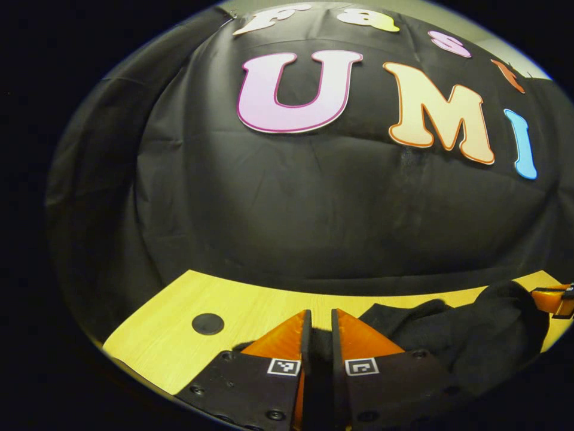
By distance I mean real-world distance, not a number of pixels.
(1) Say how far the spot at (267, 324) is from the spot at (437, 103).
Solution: I get 59.5 cm.
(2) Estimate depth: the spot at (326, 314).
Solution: Close to 23.7 cm.
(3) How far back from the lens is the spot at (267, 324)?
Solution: Close to 21.8 cm.
